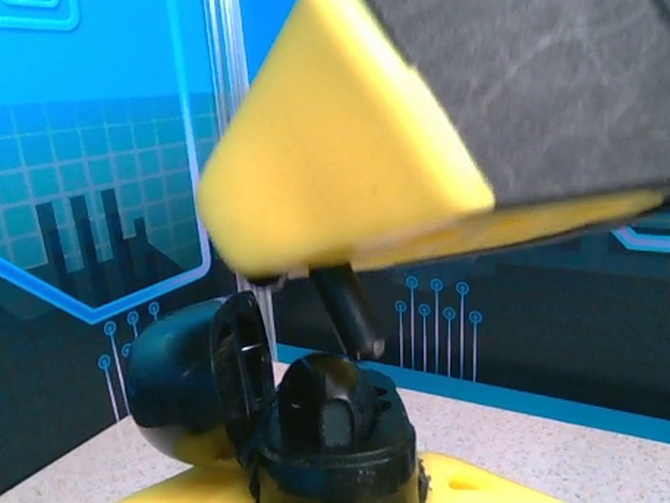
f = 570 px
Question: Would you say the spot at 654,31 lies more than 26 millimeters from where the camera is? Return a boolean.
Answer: True

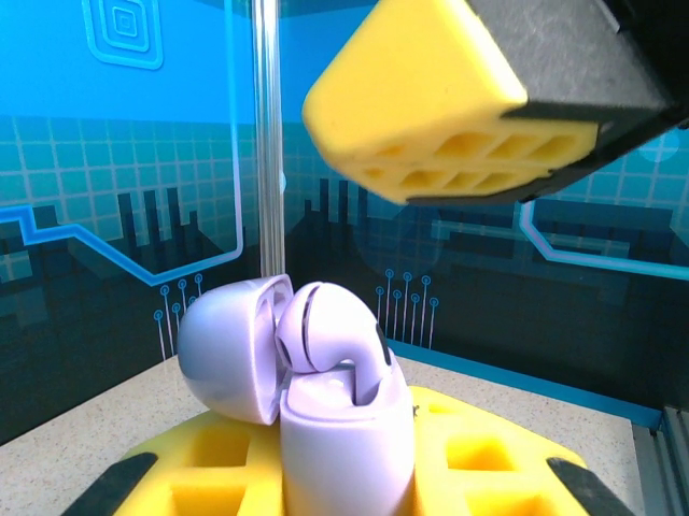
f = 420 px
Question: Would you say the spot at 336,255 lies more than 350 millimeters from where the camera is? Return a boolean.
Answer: True

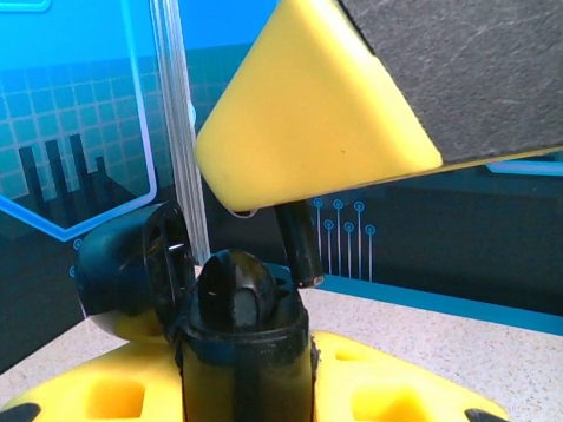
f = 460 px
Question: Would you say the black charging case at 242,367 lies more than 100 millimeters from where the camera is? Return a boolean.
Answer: False

